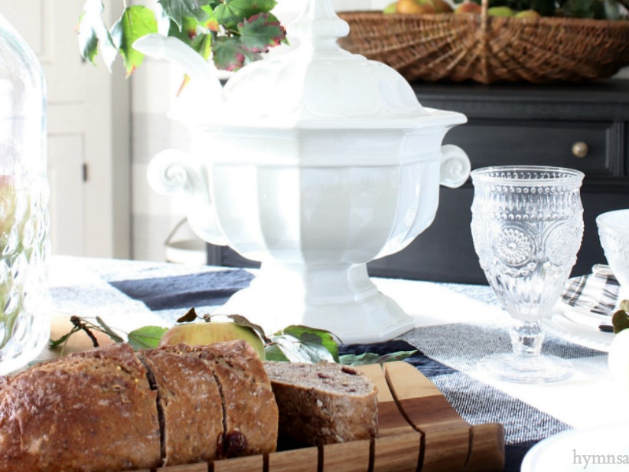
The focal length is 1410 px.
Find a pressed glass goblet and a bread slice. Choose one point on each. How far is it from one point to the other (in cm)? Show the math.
Pressed glass goblet: pixel (527, 256), depth ≈ 108.8 cm
Bread slice: pixel (184, 404), depth ≈ 85.0 cm
Offset across the image ≈ 24.9 cm
Depth offset = 108.8 - 85.0 = 23.8 cm
Total distance = √(offset across the image² + depth offset²) = √(24.9² + 23.8²) = 34.4 cm
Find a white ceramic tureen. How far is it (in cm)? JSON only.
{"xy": [310, 175], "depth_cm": 115.5}
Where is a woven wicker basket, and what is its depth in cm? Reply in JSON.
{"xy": [497, 46], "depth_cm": 214.9}
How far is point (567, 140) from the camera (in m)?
2.123
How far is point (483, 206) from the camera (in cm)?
110.0
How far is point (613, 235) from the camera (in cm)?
118.0
